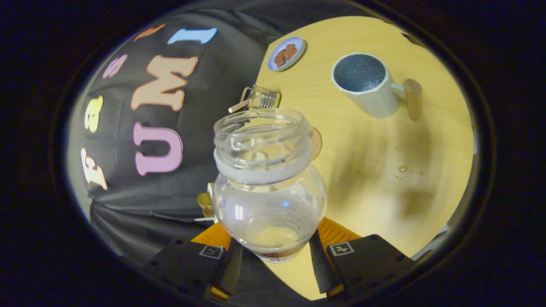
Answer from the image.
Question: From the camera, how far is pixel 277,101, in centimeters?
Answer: 39.8 cm

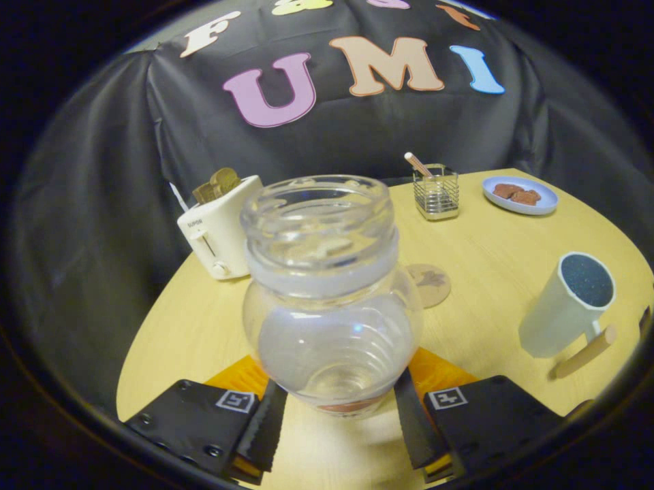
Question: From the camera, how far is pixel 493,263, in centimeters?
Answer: 26.1 cm

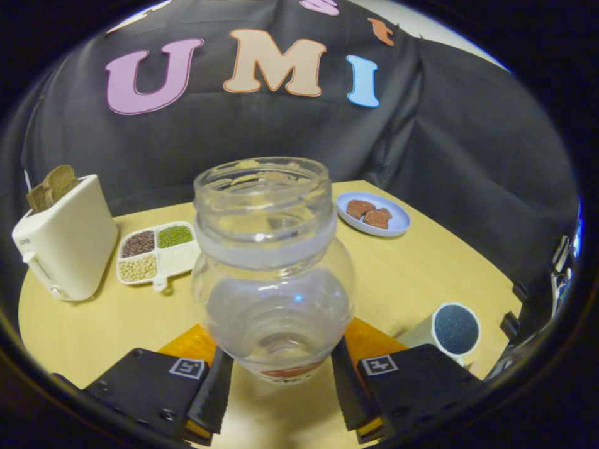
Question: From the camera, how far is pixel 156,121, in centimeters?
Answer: 37.6 cm

